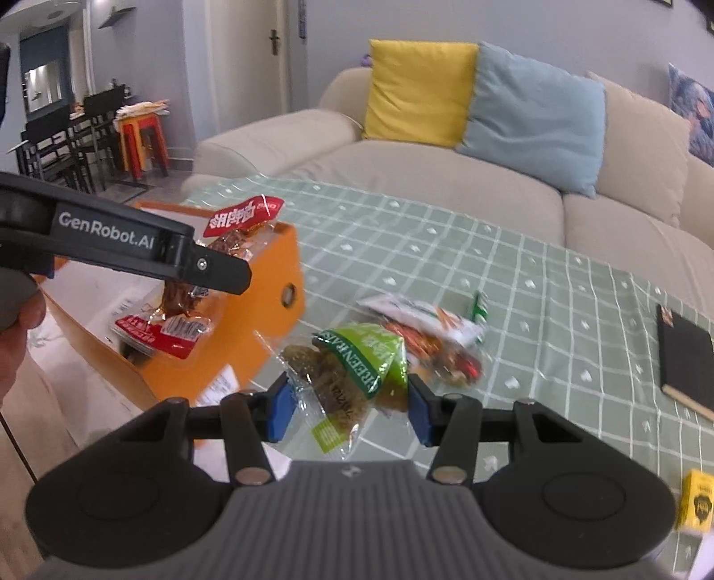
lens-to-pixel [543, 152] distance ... 74.3cm
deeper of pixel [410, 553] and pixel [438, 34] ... Pixel [438, 34]
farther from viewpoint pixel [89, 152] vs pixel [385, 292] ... Pixel [89, 152]
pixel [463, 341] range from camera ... 30.2cm
